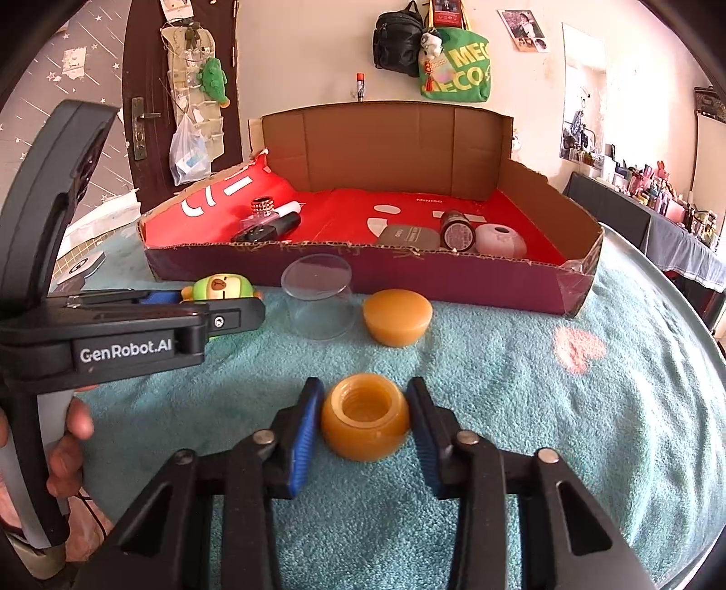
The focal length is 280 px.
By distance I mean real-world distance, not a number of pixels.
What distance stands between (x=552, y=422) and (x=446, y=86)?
130.6 centimetres

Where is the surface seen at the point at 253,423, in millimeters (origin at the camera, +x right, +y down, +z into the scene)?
(-49, 49, 111)

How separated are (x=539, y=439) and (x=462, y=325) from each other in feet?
0.270

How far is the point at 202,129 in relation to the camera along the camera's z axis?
0.870 m

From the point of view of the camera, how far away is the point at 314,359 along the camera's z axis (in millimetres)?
143

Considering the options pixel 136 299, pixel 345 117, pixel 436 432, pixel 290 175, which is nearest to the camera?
pixel 436 432

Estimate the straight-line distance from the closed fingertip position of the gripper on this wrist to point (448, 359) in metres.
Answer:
0.047

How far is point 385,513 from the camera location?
0.267 feet

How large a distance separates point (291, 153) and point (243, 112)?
1302mm

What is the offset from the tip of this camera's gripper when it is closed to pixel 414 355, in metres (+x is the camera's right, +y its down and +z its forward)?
(0.025, -0.015, 0.014)

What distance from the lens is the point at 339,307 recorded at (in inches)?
5.74

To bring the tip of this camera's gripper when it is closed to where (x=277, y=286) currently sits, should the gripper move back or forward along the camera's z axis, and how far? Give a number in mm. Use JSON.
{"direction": "forward", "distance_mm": 66}

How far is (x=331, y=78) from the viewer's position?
39.12 inches

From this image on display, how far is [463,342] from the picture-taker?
14.9cm

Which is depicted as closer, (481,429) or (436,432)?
(436,432)

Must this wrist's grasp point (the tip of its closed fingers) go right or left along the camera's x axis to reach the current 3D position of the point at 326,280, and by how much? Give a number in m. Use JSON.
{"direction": "left", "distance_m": 0.021}

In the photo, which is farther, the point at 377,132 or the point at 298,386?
the point at 377,132

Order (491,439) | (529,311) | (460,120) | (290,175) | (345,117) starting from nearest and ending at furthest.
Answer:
(491,439) → (529,311) → (460,120) → (345,117) → (290,175)

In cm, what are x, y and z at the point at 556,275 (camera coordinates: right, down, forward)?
(11.5, -2.4, 13.6)

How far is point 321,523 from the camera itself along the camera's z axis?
78 millimetres

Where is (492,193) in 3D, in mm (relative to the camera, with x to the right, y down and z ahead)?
(184, -175, 343)

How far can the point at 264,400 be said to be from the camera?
12.2cm

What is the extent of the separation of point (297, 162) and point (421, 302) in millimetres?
336

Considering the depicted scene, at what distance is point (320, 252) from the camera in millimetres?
157

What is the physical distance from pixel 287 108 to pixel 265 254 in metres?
1.446

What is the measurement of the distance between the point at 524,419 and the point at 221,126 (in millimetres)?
1531

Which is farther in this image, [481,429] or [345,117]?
[345,117]
